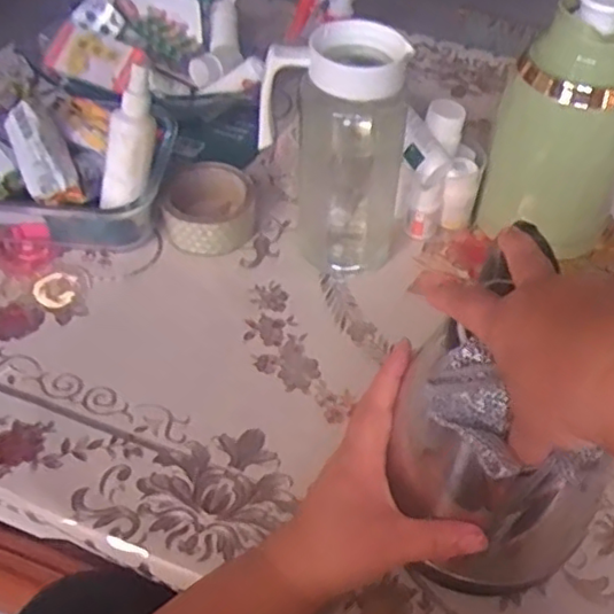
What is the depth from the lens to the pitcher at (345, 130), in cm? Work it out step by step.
Edge pixels: (350, 18), (323, 272)
Actual size parallel to the image plane ≈ 21.6 cm
Apparent size = √((350 - 323)² + (272 - 18)²) = 255 px
Focal length ≈ 710 px
Depth = focal length × actual size / apparent size = 710 × 21.6 / 255 = 60.1 cm
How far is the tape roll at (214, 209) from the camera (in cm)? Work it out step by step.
Edge pixels: (160, 209), (256, 209)
Actual size parallel to the image plane ≈ 9.0 cm
Apparent size = 256 - 160 = 96 px
Depth = focal length × actual size / apparent size = 710 × 9.0 / 96 = 66.6 cm
